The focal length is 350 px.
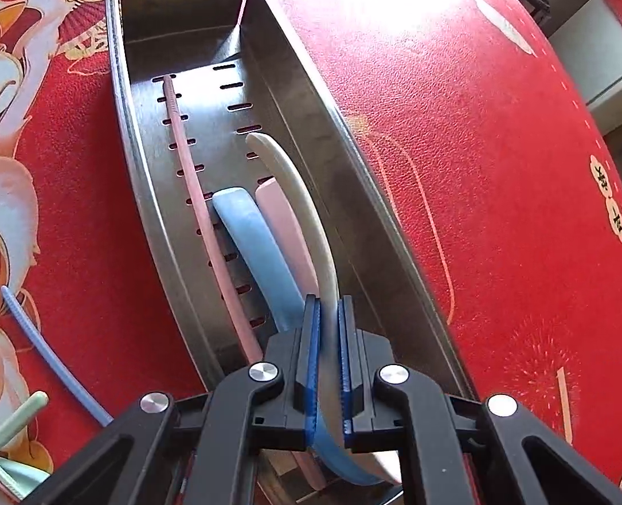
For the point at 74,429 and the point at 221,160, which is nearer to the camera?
the point at 74,429

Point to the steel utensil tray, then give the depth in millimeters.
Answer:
(329, 108), 149 millimeters

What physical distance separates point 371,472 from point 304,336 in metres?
0.07

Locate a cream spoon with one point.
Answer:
[298,188]

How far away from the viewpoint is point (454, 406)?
7.6 cm

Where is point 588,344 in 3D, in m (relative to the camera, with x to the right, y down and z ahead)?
(0.234, 0.087, 0.226)

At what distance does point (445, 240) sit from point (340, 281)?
7.6cm

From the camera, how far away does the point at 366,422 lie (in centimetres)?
7.2

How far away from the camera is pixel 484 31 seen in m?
0.31

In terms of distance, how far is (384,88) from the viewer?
0.22 meters

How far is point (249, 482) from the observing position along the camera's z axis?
56mm

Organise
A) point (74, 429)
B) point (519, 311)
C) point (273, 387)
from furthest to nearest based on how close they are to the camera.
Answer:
point (519, 311), point (74, 429), point (273, 387)

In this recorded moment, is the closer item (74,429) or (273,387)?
(273,387)

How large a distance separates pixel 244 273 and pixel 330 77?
0.14m

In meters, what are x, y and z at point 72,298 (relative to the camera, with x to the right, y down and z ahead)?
(-0.105, 0.023, 0.129)

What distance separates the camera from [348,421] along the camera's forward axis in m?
0.07

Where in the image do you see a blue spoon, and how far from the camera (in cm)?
(261, 250), 14.4 cm

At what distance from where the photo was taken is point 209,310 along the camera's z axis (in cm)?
14.8

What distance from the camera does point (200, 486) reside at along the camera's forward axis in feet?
0.16

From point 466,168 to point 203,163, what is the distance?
0.17 meters

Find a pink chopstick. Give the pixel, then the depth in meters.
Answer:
(192, 176), 0.160 meters
